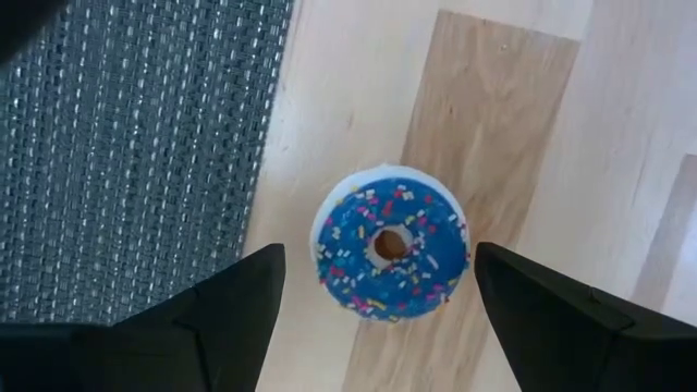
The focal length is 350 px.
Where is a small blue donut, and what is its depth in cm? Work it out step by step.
Pixel: (390, 293)
Edges: (354, 310), (432, 188)
Apparent size = √((432 − 354)² + (310 − 188)²) = 145 px
Actual size ≈ 4.3 cm
Distance from the camera = focal length × actual size / apparent size = 350 × 4.3 / 145 = 10.4 cm
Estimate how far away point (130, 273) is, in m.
0.125
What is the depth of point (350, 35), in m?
0.112
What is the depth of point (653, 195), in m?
0.117
